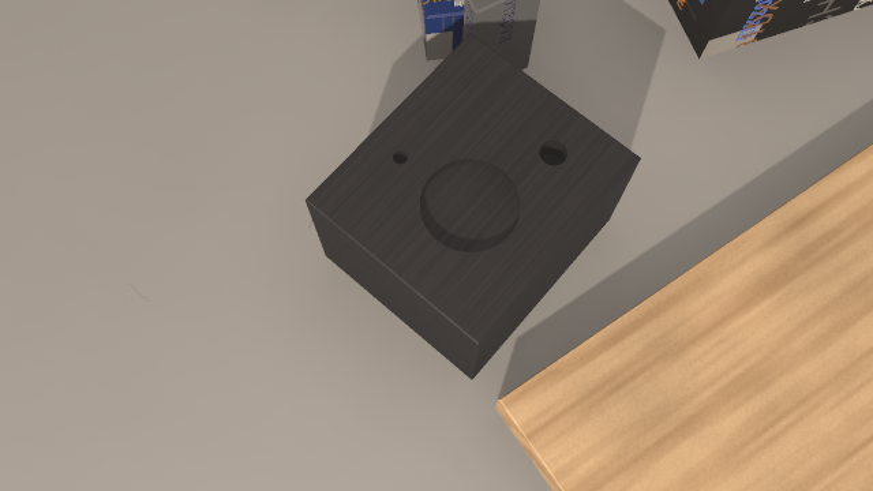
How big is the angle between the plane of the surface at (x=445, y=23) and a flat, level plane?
89°
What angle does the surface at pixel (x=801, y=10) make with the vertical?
0°
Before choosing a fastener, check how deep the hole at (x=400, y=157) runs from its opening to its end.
0.003 m
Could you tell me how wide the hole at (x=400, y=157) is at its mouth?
0.004 m
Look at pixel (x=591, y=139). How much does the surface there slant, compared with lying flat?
0°
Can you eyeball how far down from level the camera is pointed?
70°
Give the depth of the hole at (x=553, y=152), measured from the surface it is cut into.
0.009 m
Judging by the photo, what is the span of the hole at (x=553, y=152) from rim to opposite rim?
0.008 m
